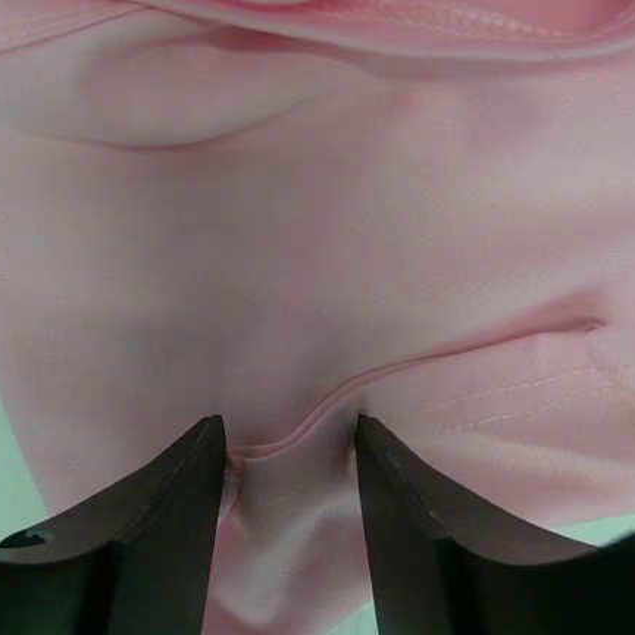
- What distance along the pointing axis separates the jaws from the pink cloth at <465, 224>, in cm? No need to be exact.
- 3 cm in the pointing direction.
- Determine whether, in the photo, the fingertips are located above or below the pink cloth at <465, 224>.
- In the photo, the fingertips are below the pink cloth at <465, 224>.
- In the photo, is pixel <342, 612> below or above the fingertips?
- Pixel <342, 612> appears below the fingertips in the photo.
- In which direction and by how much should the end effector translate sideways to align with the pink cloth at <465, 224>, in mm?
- For the pink cloth at <465, 224>: 42 mm to the right.
